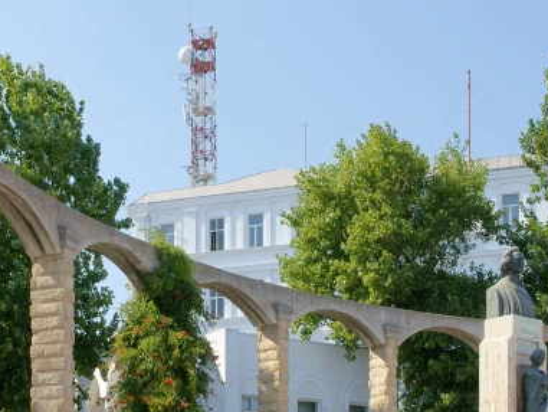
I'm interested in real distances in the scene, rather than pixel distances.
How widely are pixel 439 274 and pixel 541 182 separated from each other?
351 centimetres

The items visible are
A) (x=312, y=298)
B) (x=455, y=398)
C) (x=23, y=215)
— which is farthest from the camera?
(x=455, y=398)

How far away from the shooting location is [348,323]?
27284 mm

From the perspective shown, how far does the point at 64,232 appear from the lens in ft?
63.5

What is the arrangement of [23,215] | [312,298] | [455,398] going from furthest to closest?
[455,398] > [312,298] > [23,215]

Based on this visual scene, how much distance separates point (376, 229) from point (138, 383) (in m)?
14.0

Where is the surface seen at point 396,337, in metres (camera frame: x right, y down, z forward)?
(2.52, 2.72, 27.22)

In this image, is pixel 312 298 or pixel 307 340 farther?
pixel 307 340

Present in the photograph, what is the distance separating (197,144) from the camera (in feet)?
184

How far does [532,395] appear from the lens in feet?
66.7

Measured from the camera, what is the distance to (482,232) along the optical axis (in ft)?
118

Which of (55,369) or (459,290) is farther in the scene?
(459,290)

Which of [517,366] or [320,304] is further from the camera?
[320,304]

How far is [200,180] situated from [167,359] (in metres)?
34.5

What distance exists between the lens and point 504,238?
117 ft

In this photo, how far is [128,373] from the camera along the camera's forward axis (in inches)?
839

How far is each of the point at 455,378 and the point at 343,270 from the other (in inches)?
169

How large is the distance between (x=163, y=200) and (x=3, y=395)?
2559 centimetres

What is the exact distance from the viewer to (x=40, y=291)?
19369 millimetres

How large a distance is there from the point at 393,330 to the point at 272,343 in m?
3.13

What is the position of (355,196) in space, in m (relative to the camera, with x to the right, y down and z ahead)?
(2.18, -0.25, 35.24)

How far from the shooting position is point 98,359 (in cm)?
2649

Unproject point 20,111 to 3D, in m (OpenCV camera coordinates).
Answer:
(-5.31, -1.98, 27.40)
